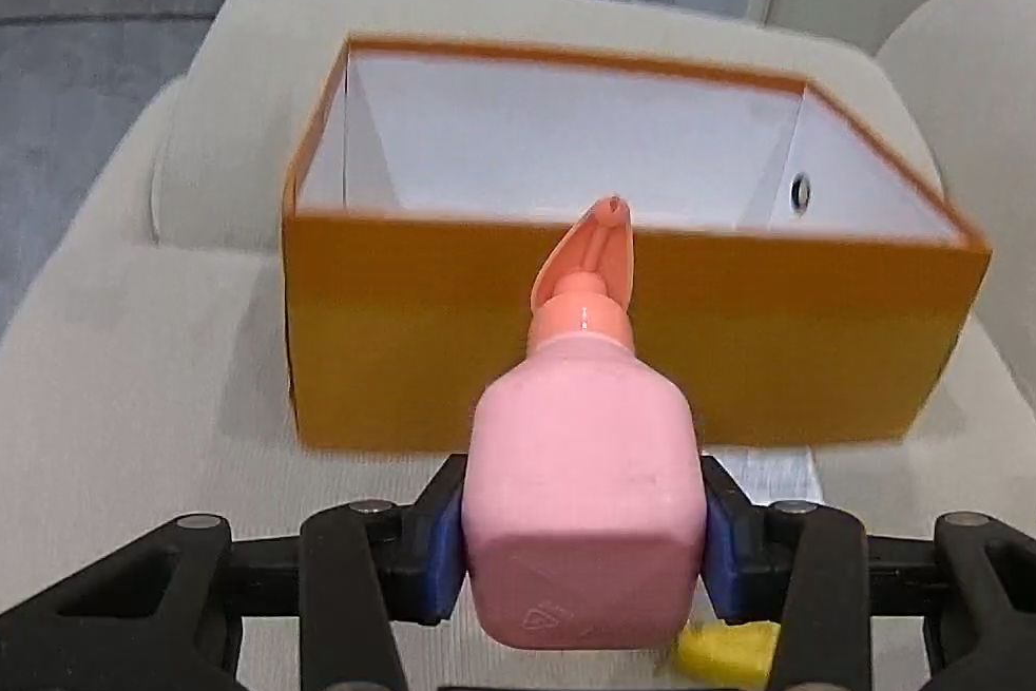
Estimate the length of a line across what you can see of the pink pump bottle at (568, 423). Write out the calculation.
Real size ≈ 3.6 cm
Endpoints: (473, 423), (693, 423)
Size in pixels = 693 - 473 = 220 px
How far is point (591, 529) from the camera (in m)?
0.112
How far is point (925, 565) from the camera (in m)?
0.091
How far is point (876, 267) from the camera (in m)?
0.315
